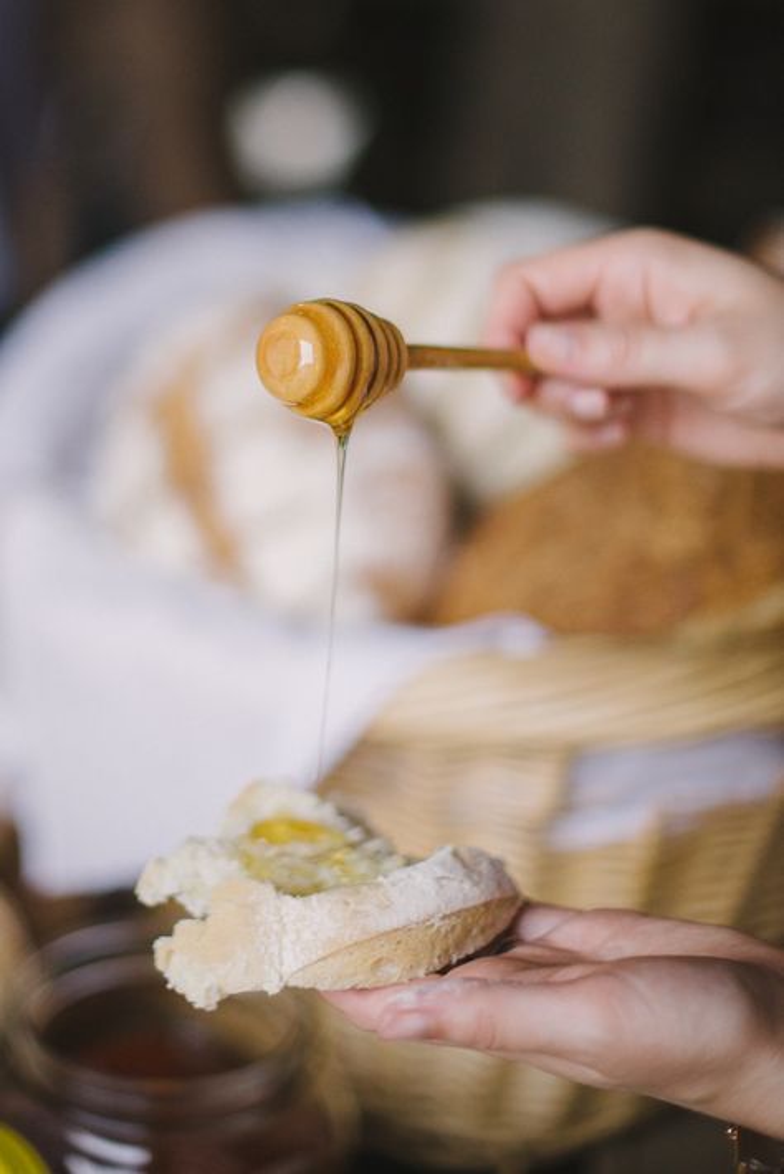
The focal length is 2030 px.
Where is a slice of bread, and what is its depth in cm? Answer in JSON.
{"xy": [316, 901], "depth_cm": 57.5}
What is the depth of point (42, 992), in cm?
77.1
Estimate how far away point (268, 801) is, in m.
0.642
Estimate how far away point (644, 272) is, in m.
0.736
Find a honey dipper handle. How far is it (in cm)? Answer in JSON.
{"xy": [470, 357], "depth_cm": 64.2}
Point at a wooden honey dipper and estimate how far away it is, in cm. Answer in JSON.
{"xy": [353, 361], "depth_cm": 55.5}
